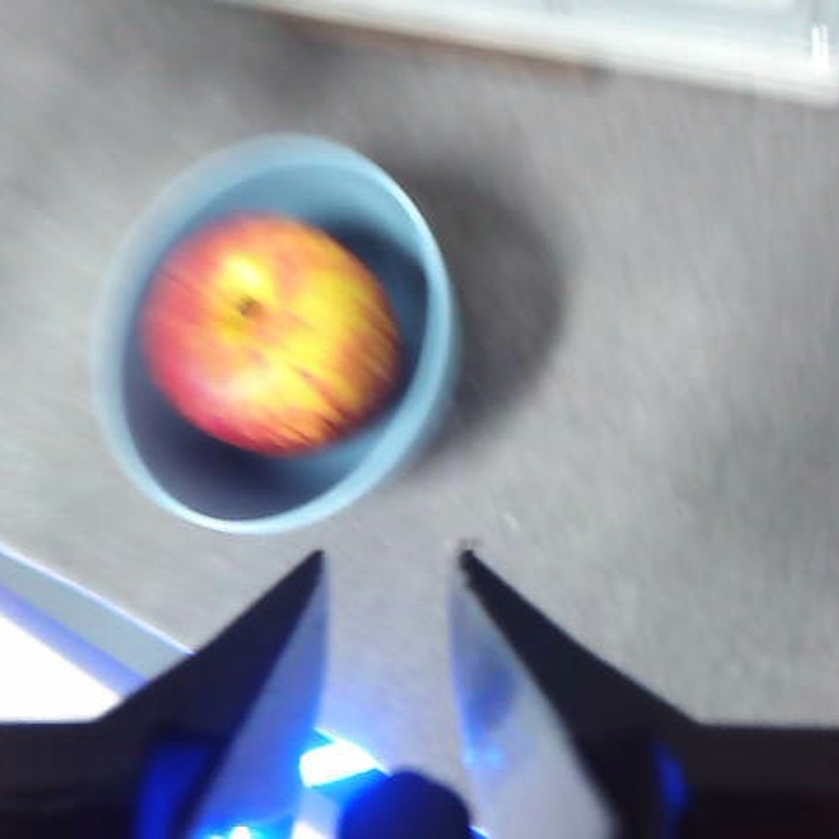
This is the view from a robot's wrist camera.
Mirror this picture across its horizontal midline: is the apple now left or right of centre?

Left.

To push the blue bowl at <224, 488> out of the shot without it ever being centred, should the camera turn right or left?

Right.

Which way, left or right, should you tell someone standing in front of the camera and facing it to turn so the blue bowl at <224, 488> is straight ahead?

Right.

